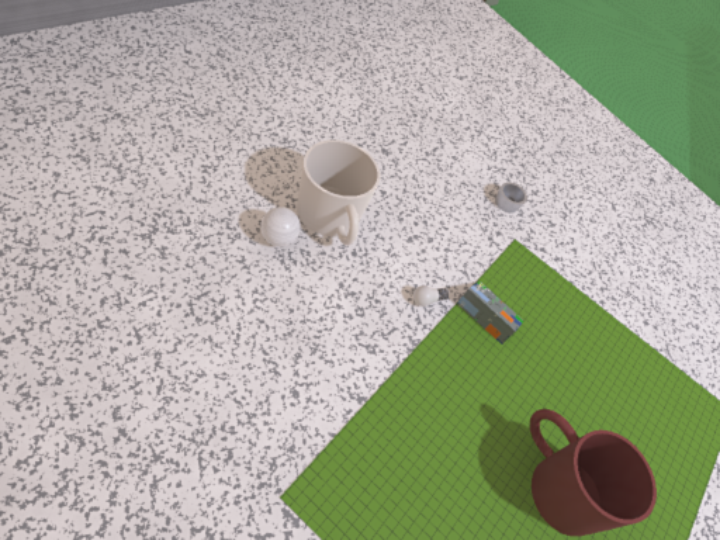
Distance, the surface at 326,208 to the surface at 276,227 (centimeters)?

5.9

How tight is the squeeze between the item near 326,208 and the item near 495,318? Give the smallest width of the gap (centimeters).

13.5

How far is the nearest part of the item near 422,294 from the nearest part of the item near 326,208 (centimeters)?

8.6

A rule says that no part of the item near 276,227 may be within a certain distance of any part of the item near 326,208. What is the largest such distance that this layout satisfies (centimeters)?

1.6

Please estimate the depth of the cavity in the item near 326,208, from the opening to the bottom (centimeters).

7.0

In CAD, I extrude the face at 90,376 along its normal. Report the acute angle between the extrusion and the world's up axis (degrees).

0

